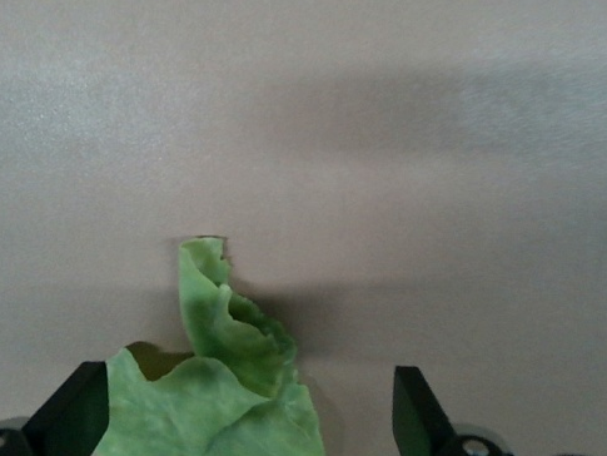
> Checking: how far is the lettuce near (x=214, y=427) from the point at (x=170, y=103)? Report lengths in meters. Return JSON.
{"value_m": 0.129}
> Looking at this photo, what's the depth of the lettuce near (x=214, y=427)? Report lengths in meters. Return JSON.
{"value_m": 0.196}
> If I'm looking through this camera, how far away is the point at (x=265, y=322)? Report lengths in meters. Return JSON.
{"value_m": 0.196}
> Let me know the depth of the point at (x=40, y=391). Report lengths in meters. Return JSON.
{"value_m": 0.207}
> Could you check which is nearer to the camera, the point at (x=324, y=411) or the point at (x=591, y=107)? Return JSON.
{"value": "point at (x=591, y=107)"}
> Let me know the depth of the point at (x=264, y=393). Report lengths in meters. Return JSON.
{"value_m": 0.186}
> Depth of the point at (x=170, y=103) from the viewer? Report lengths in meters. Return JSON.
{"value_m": 0.179}
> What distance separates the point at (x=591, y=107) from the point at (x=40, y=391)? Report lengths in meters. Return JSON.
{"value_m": 0.251}
